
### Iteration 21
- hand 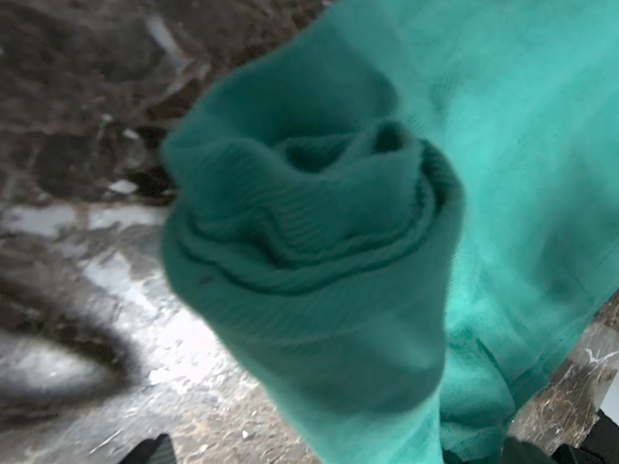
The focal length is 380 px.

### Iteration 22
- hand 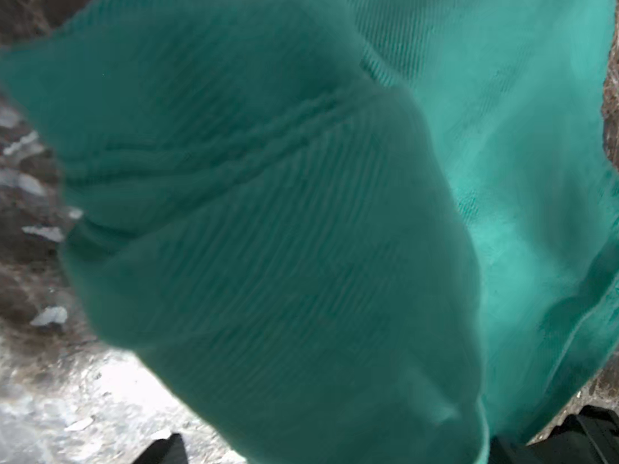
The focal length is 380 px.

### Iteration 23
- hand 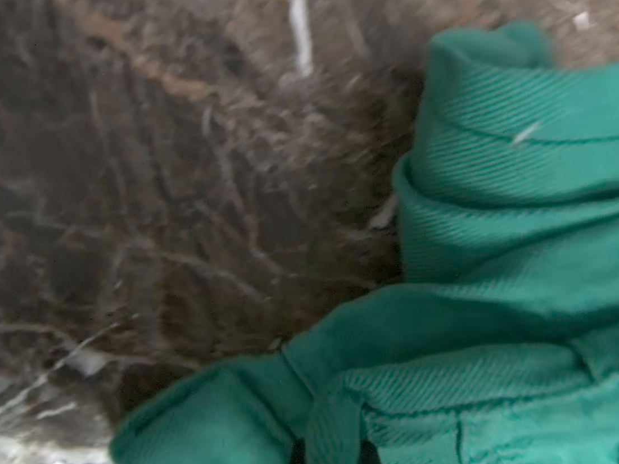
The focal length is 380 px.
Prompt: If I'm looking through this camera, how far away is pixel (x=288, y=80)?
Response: about 4.9 inches

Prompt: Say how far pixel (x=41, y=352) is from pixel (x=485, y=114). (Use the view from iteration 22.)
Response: about 6.8 inches

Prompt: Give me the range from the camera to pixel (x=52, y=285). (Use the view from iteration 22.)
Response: about 4.5 inches

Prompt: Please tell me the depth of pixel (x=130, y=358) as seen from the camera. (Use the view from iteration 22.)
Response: about 5.0 inches

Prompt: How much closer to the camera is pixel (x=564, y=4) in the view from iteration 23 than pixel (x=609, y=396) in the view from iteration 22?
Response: 7.4 inches

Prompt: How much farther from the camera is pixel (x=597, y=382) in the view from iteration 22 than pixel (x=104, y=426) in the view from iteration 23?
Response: 9.0 inches

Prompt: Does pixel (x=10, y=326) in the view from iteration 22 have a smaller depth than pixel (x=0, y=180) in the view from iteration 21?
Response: no

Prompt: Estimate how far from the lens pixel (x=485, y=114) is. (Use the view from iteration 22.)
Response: about 5.9 inches

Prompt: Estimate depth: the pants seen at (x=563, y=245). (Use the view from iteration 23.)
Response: about 4.2 inches

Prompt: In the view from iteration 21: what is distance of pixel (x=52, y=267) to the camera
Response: about 3.6 inches

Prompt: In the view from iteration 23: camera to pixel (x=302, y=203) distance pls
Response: about 5.1 inches

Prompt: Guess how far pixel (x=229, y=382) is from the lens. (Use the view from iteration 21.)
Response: about 5.0 inches

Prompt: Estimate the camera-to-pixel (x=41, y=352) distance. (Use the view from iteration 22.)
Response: about 4.5 inches

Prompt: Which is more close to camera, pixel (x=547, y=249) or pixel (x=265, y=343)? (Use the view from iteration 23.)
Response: pixel (x=547, y=249)

